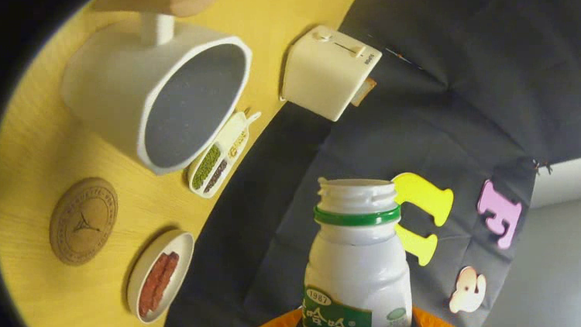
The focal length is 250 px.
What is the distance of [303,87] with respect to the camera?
560 millimetres

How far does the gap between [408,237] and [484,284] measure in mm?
509

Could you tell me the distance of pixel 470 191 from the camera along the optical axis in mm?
866

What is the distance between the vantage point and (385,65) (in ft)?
3.363

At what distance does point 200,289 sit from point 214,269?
8.9cm

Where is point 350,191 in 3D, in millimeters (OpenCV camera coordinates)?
(22, 12, 93)

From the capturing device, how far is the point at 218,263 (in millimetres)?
669

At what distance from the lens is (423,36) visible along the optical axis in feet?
2.876

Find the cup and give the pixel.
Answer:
(158, 95)

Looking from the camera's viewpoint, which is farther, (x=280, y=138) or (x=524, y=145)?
(x=524, y=145)

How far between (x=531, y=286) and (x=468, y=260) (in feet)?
3.264

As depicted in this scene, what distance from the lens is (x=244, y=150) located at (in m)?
0.625

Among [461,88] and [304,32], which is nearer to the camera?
[304,32]

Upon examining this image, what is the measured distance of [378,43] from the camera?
1.045 meters

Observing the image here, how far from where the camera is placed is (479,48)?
2.438ft

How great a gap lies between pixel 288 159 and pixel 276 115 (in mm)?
182

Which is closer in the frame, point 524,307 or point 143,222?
point 143,222

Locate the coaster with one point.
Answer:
[84, 221]

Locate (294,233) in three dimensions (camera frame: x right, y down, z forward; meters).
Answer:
(0.007, 0.233, 0.721)
